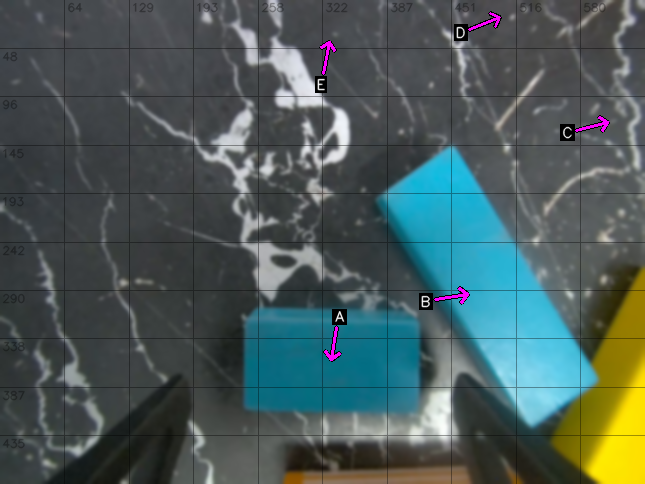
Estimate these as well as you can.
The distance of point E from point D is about 0.066 m.
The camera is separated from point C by 0.102 m.
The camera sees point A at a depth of 0.092 m.
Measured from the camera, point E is 0.102 m away.
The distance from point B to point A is 0.049 m.
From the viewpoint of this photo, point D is 0.101 m away.
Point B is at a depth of 0.090 m.
